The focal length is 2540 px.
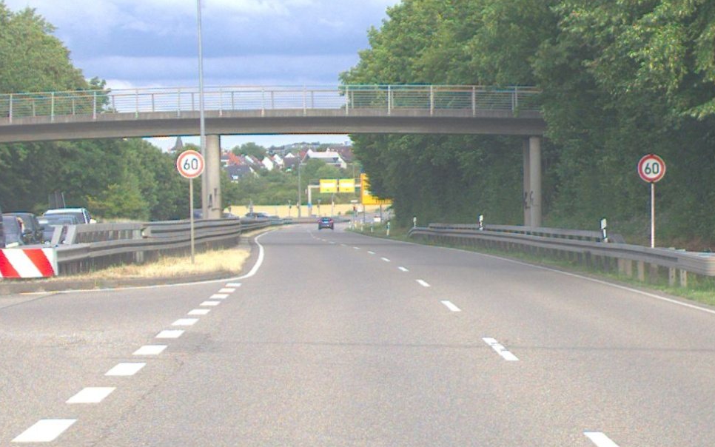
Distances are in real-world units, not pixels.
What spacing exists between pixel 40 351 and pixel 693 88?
23790 mm

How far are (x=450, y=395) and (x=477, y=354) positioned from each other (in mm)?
5407

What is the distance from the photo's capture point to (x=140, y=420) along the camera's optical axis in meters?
17.8

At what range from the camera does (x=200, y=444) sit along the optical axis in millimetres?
15984

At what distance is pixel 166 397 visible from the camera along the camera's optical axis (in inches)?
782

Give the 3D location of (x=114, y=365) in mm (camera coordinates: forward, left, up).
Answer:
(23556, 2261, -1318)

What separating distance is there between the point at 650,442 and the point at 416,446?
1.58 metres

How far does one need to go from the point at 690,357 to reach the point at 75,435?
33.5ft

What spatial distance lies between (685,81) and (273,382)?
28070mm

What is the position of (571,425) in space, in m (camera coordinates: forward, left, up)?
(17.43, -1.47, -1.38)

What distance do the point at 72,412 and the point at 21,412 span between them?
1.18 ft

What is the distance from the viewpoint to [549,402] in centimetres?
1946

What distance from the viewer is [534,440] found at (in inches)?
644

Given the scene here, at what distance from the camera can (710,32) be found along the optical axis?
48.1 m

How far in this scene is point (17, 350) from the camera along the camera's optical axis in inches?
1027

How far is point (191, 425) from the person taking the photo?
677 inches

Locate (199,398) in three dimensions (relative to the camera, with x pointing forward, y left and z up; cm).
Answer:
(1991, 124, -136)

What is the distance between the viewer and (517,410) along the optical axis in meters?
18.7
